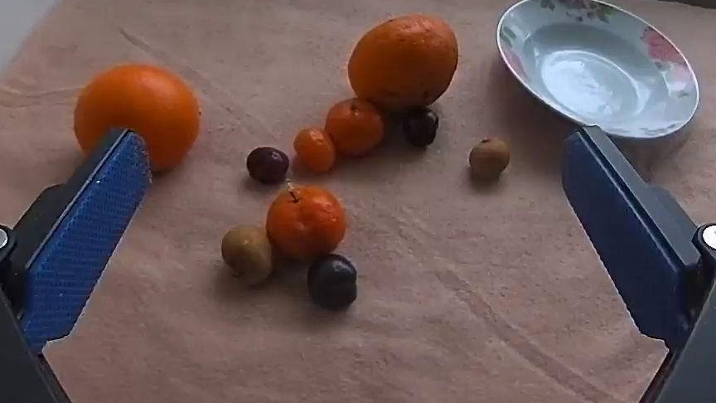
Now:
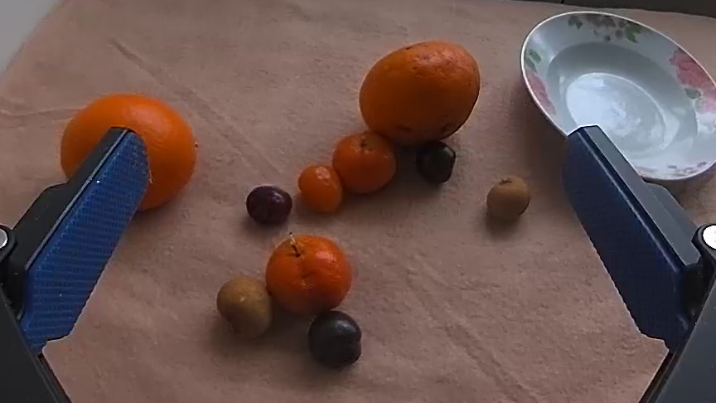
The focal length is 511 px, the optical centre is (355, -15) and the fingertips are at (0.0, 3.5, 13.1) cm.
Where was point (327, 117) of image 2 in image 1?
[320, 91]
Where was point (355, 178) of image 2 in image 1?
[347, 141]
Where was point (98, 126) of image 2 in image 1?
[110, 94]
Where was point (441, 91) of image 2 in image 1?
[422, 56]
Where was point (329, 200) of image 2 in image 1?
[323, 159]
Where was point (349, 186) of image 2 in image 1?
[341, 148]
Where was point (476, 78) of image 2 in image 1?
[455, 46]
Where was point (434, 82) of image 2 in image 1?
[416, 48]
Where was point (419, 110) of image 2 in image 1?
[403, 74]
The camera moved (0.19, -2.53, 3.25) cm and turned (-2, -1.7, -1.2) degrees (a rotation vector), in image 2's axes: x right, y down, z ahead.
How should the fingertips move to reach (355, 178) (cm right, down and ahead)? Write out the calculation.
In image 1: (347, 141)
Lens distortion: too large to triangulate
Depth by eye ≈ 27.4 cm
Right of the camera ≈ 0.0 cm
Down from the camera ≈ 10.9 cm
Offset = (right, down, depth) - fingertips = (0.0, 10.9, 27.4) - (0.0, 3.5, 13.1) = (0.0, 7.4, 14.3) cm
Between the fingers? no
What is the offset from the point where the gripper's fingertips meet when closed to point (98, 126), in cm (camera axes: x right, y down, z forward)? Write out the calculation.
In image 1: (110, 94)
Lens distortion: too large to triangulate
Depth by eye ≈ 22.9 cm
Right of the camera ≈ -13.1 cm
Down from the camera ≈ 7.1 cm
Offset = (right, down, depth) - fingertips = (-13.1, 7.1, 22.9) - (0.0, 3.5, 13.1) = (-13.1, 3.6, 9.8) cm
Between the fingers? no
